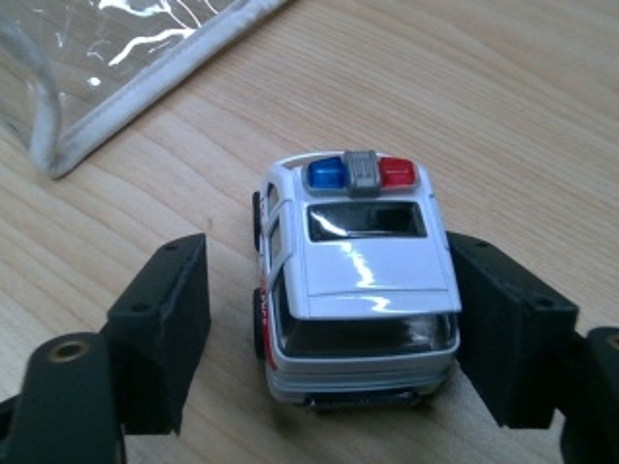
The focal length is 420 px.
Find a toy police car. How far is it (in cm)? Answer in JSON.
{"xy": [356, 282], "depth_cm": 6.9}
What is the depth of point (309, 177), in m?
0.08
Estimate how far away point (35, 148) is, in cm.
12.3
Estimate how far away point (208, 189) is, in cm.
12.8
